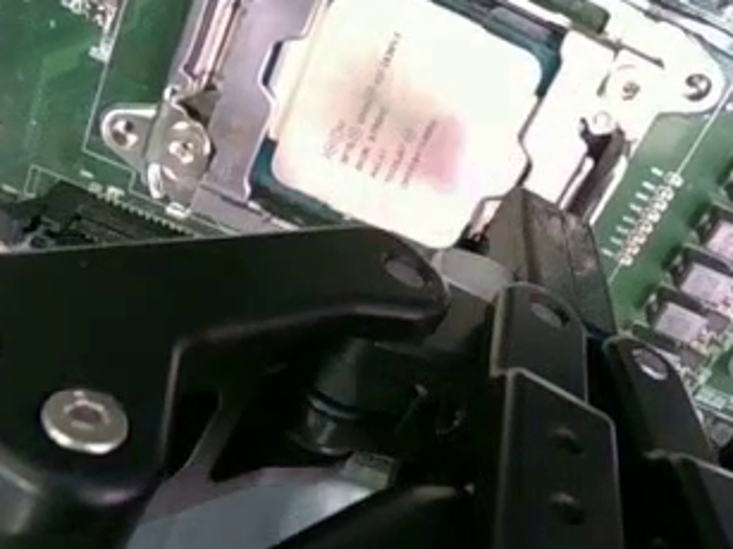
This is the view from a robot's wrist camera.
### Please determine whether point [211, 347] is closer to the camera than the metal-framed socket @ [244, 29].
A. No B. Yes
B

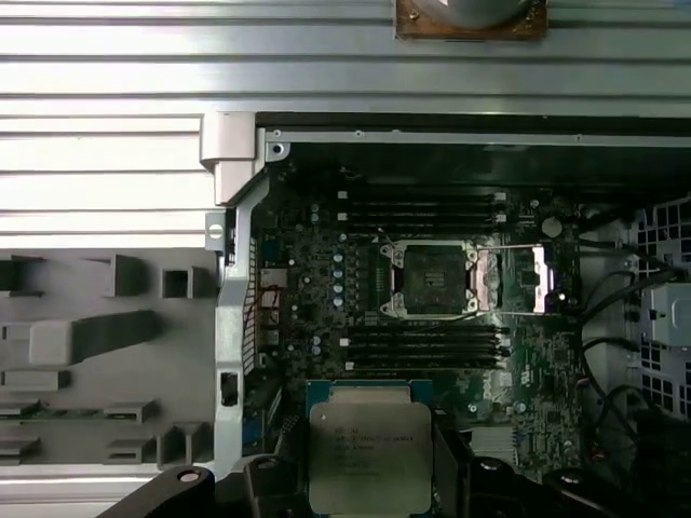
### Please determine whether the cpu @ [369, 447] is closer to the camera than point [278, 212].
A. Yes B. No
A

